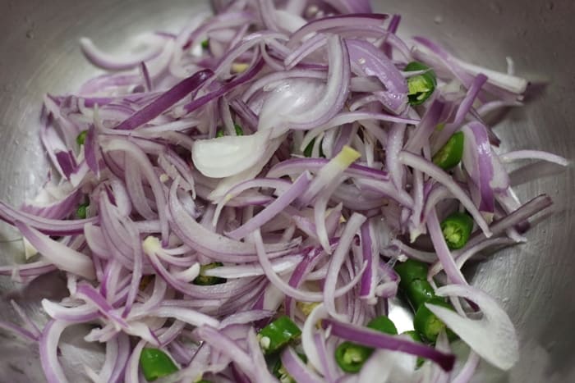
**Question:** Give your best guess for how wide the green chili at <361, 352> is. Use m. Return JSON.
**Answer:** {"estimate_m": 0.008}

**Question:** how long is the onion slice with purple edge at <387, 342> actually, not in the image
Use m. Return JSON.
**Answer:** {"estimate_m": 0.045}

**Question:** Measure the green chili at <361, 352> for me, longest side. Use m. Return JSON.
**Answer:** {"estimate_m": 0.023}

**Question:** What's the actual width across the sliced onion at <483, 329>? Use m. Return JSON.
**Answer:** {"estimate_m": 0.016}

